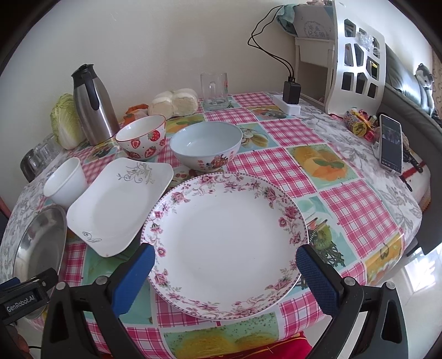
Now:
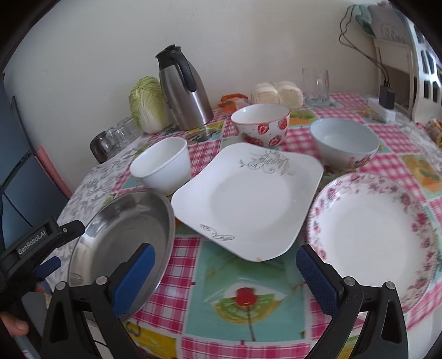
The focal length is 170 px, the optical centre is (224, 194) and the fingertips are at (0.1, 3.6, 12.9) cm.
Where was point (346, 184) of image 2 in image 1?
[195, 186]
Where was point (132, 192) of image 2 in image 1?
[46, 210]
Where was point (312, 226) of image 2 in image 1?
[149, 227]
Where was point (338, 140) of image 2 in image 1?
[198, 145]
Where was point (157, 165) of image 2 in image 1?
[58, 185]
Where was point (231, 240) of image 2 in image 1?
[97, 242]
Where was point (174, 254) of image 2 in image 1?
[72, 257]
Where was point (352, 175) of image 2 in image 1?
[202, 177]
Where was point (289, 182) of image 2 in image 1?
[149, 189]
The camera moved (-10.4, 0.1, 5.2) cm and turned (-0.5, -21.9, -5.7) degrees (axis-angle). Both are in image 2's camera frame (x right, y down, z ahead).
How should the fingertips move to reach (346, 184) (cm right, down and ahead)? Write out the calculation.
Match in image 1: (195, 186)
Lens distortion: too large to triangulate
Depth ≈ 17.5 cm
Right of the camera ≈ 15.5 cm
Down from the camera ≈ -1.3 cm
Offset = (right, down, depth) - fingertips = (15.5, -1.3, 17.5) - (0.1, 3.6, 12.9) = (15.4, -4.9, 4.6) cm
Between the fingers? no
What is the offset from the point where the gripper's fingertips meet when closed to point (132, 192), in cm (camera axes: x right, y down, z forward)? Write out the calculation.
Match in image 1: (46, 210)
Lens distortion: too large to triangulate
Depth ≈ 27.1 cm
Right of the camera ≈ -16.2 cm
Down from the camera ≈ -0.3 cm
Offset = (right, down, depth) - fingertips = (-16.2, -0.3, 27.1) - (0.1, 3.6, 12.9) = (-16.3, -3.9, 14.2) cm
Between the fingers? no
